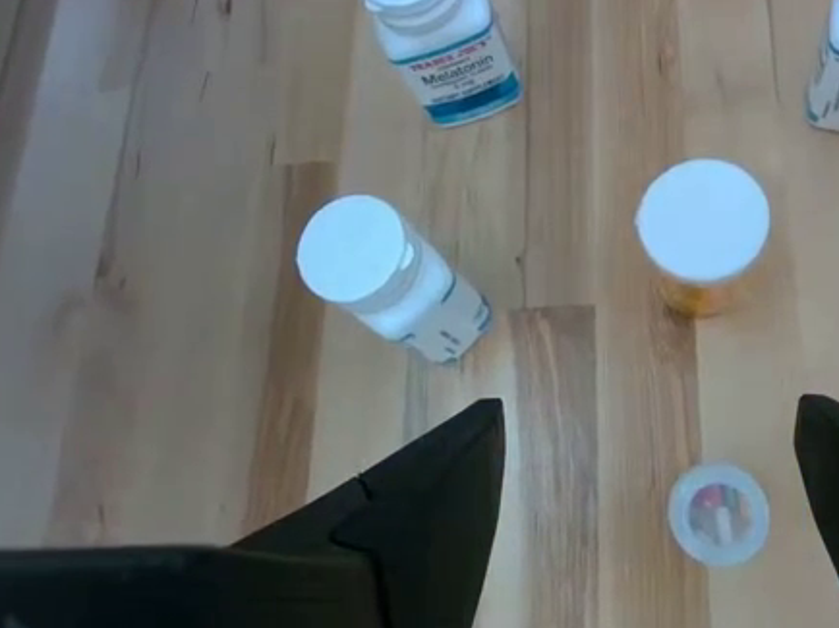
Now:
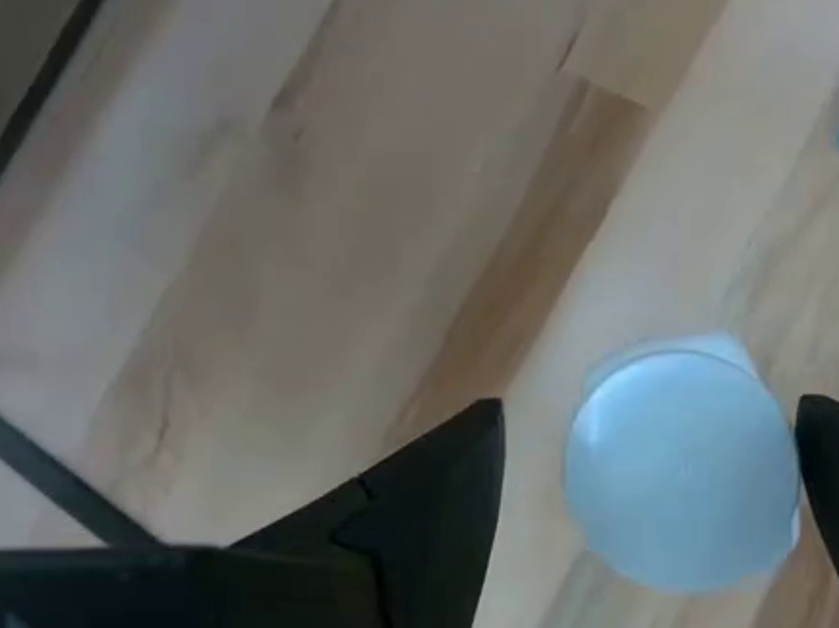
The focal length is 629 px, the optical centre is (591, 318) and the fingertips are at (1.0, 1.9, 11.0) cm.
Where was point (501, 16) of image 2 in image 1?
[223, 154]
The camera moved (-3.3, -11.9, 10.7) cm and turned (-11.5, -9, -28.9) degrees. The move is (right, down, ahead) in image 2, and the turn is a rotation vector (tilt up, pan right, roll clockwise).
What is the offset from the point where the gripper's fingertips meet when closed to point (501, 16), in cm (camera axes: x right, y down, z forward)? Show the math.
Same point in image 1: (223, 154)
Lens distortion: small
With the camera's turn undone = (223, 154) rotated by (11.5, 9, 28.9) degrees = (469, -114)
Parallax in y = -114 - 16 = -130 px
Pixels from centre = -114 - 318 = -432 px
Depth = (focal length × move down - pixels from centre × move ahead) / parallax = (629 × (-11.9) - (-432) × 10.7) / (-130) = (-7485.1 - (-4622.4)) / (-130) = -2862.7 / (-130) = 22.0 cm
Right of the camera = (x - centre x) × depth / focal length = (501 - 591) × 22.0 / 629 = -3.1 cm
Down from the camera = (y - centre y) × depth / focal length = (16 - 318) × 22.0 / 629 = -10.6 cm
Offset = (right, down, depth) - fingertips = (-3.1, -10.6, 22.0) - (1.0, 1.9, 11.0) = (-4.1, -12.5, 11.0) cm
If I closed now, would that point be between the fingertips? no
